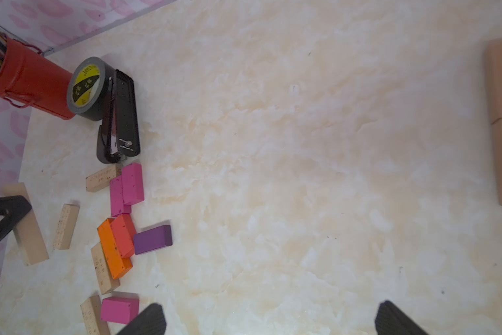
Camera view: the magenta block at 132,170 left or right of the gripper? left
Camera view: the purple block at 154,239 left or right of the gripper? left
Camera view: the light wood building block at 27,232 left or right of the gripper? left
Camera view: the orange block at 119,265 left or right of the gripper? left
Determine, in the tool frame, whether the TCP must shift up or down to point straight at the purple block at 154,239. down
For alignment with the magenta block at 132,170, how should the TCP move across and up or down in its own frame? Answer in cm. 22.1 cm left, then 4.6 cm down
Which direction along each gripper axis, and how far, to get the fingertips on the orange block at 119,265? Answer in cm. 22.9 cm left, then 16.1 cm down, then 19.1 cm forward
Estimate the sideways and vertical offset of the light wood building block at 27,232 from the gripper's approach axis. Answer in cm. 23.6 cm left, then 4.3 cm down
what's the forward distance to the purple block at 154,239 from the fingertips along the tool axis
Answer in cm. 19.6 cm
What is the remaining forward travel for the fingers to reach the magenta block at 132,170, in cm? 27.0 cm
